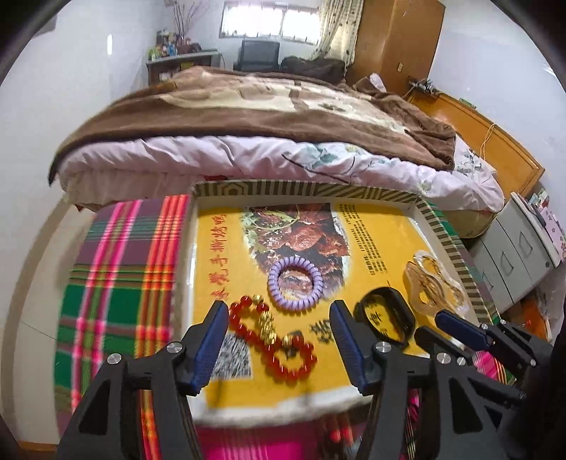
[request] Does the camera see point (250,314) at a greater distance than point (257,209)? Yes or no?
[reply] No
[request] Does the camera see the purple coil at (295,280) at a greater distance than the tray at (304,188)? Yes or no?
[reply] No
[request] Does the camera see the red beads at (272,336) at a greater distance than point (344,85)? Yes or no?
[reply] No
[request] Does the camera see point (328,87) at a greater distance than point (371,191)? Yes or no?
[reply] Yes
